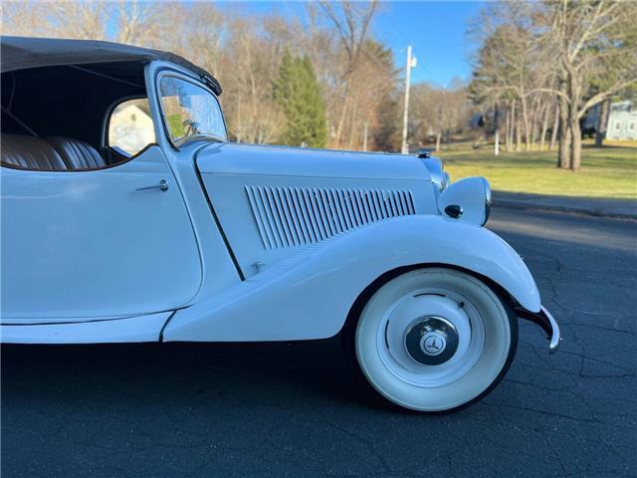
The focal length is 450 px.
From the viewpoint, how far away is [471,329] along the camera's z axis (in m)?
2.27

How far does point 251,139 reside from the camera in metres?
25.1

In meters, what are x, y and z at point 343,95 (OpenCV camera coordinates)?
(1.99, -11.29, 35.56)

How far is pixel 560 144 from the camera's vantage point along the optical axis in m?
20.8

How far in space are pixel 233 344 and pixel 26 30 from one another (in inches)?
865

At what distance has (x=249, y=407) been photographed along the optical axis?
7.68ft

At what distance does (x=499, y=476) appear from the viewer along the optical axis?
1.86 metres

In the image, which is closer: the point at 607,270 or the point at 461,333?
the point at 461,333

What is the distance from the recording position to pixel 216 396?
8.01ft

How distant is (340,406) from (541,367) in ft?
4.35

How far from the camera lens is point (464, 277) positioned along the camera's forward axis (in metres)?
2.16

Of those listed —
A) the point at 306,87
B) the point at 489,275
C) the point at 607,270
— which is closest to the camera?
the point at 489,275

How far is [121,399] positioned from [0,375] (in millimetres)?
865

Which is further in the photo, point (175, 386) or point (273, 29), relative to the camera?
point (273, 29)

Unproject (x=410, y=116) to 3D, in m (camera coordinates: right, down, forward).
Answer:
(11.36, -15.16, 55.91)

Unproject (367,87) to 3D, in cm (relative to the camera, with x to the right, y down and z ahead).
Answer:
(393, -1210, 3612)

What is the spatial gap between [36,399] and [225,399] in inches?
39.7

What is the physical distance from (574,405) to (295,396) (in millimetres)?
1467

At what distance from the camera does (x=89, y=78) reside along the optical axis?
11.0 feet

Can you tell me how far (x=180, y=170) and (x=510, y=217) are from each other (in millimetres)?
7733

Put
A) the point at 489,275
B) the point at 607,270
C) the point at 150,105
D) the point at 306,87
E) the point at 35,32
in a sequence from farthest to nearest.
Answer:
the point at 306,87 → the point at 35,32 → the point at 607,270 → the point at 150,105 → the point at 489,275

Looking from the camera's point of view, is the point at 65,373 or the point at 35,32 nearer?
the point at 65,373

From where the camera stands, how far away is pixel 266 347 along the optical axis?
121 inches
